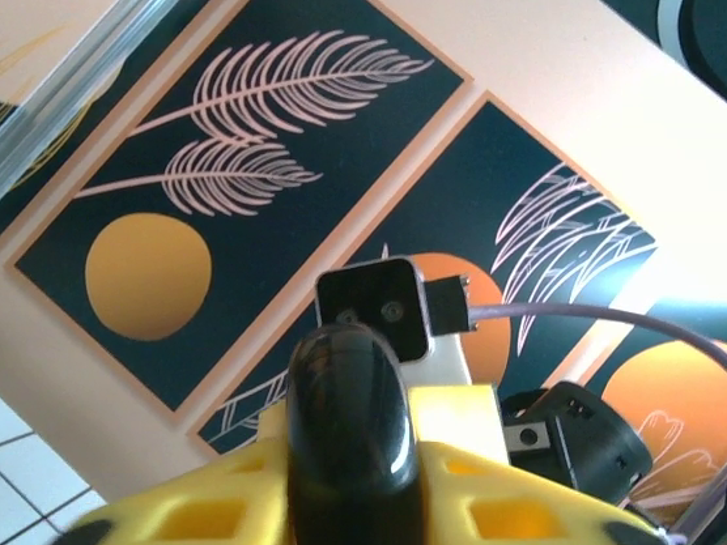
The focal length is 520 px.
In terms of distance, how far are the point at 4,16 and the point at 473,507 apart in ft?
2.424

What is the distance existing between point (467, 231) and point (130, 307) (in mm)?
476

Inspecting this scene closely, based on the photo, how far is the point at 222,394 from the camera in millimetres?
696

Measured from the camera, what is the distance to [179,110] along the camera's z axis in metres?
0.721

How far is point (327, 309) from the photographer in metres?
0.205

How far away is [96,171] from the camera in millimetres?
715

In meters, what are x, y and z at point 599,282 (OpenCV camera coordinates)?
(0.319, 0.014, 0.706)

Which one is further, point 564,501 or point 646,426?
point 646,426

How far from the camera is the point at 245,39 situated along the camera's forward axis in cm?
72.7

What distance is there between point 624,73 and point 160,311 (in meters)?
0.723

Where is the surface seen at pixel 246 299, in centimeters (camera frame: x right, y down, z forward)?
(-16.1, 3.8, 70.5)

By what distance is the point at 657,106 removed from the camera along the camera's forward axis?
0.723 m

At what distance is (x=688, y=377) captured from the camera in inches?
27.49

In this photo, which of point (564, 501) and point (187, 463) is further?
point (187, 463)

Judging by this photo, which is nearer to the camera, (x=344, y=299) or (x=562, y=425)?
(x=344, y=299)

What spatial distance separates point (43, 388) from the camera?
2.271ft

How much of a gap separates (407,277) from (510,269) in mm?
535

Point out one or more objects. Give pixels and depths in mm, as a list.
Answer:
- case (353, 433): 74 mm
